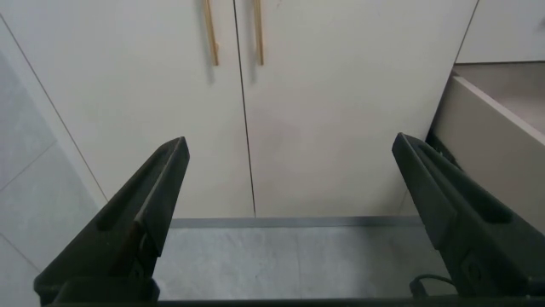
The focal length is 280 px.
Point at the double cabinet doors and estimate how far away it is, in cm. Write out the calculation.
Pixel: (341, 101)
Edge pixels: (56, 108), (436, 108)
Span in pixels = 436 − 56 = 380 px
Actual span ≈ 78.0 cm
Depth = focal length × actual span / span in pixels = 280 × 78.0 / 380 = 57.5 cm
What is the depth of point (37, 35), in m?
0.475
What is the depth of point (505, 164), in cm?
42.5
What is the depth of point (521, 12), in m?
0.463
